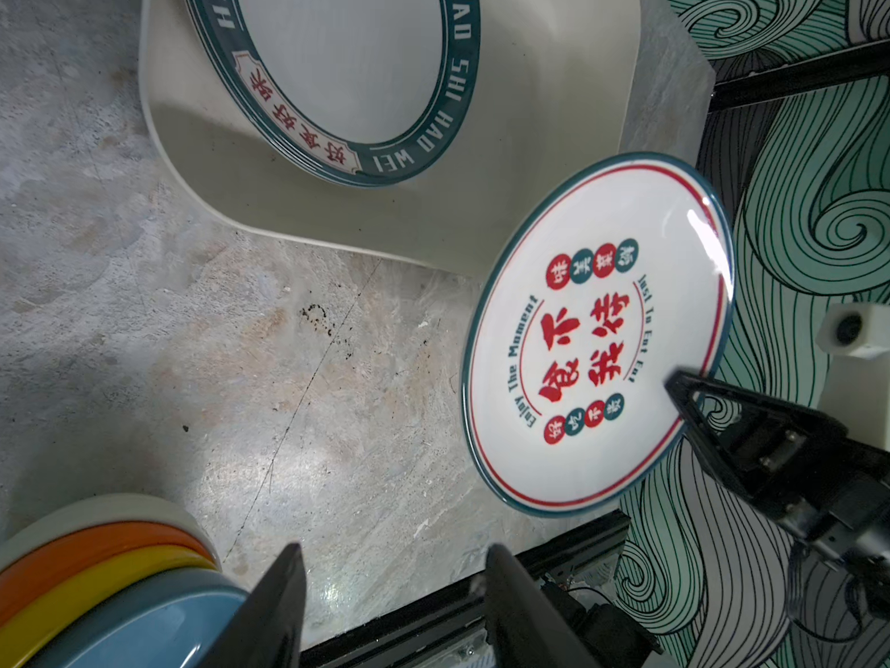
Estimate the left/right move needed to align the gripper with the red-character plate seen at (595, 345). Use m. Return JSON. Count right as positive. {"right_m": 0.126}
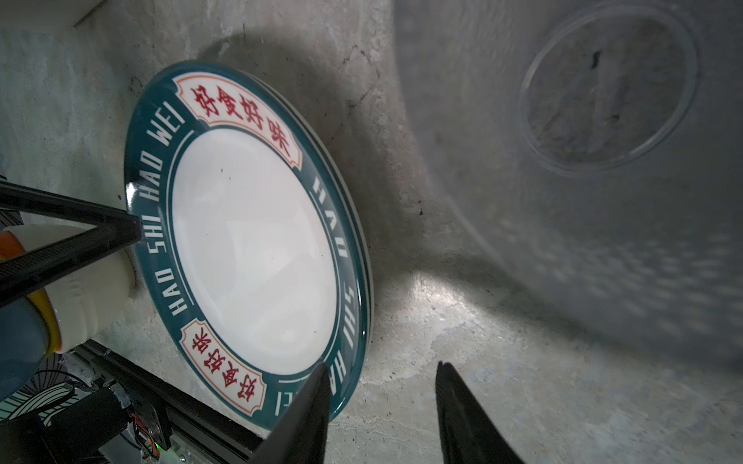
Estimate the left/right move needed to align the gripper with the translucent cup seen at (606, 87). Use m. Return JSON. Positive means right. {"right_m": 0.072}
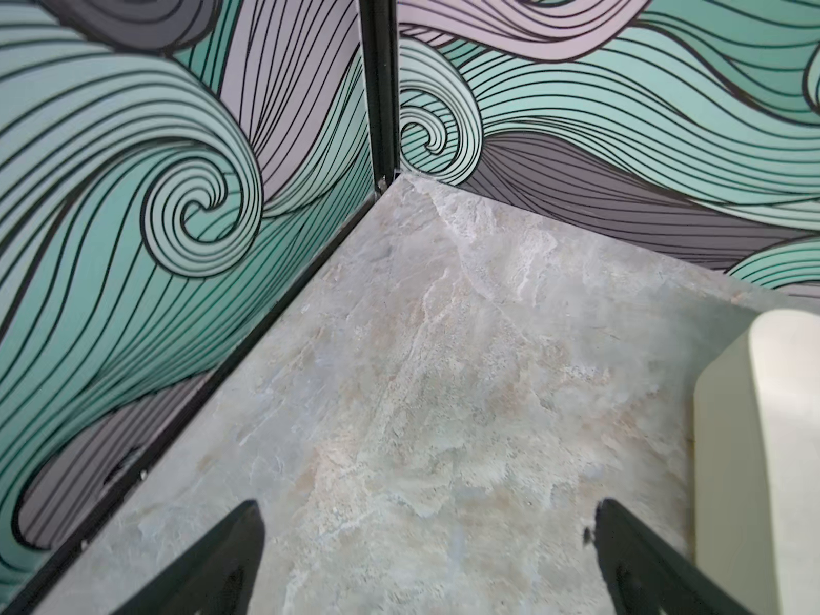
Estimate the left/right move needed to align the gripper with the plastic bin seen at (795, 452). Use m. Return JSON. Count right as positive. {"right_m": 0.283}
